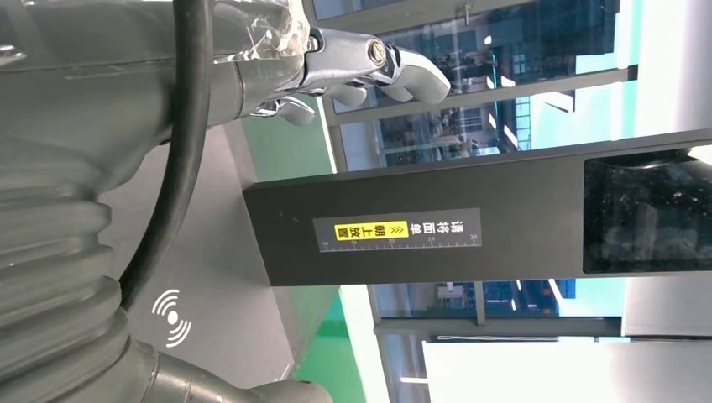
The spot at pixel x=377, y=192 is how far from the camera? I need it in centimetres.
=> 45 centimetres
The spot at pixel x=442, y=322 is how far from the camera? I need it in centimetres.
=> 318 centimetres
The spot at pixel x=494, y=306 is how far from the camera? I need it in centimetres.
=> 303 centimetres
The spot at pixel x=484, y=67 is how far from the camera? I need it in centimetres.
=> 229 centimetres
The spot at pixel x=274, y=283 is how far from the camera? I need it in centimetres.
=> 54 centimetres
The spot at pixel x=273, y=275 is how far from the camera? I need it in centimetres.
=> 53 centimetres
